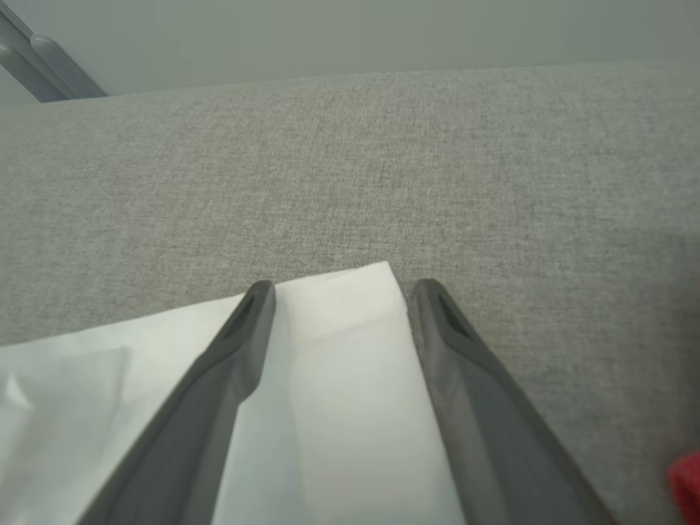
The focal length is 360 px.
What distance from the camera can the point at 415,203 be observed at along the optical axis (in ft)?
0.394

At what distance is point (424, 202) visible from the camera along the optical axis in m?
0.120

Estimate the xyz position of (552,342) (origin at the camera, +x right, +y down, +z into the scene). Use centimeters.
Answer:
(5.3, 2.1, 9.6)

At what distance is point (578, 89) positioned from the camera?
0.135m

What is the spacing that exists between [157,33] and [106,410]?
0.441m

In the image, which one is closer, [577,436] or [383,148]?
[577,436]

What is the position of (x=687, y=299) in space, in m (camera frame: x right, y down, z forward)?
(0.088, 0.010, 0.095)

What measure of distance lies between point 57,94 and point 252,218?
57.3 cm

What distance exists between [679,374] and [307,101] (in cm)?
15.0

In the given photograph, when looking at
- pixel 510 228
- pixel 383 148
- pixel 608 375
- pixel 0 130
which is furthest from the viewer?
pixel 0 130

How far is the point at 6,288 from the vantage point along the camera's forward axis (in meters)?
0.123

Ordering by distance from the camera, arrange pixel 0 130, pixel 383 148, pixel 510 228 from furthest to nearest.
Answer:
pixel 0 130
pixel 383 148
pixel 510 228

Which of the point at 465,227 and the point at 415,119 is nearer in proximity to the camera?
the point at 465,227

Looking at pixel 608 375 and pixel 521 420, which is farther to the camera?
pixel 608 375

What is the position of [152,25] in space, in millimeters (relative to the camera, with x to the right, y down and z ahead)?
(-219, -264, 380)

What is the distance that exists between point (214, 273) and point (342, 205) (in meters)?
0.048

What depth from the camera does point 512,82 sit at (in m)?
0.140

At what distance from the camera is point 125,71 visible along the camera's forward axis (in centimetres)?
43.9

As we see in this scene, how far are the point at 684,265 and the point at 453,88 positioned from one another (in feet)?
0.316

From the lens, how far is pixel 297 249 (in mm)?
117

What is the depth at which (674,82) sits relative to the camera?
0.428ft

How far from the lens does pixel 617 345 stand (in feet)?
0.305

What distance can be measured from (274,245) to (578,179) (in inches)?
3.94
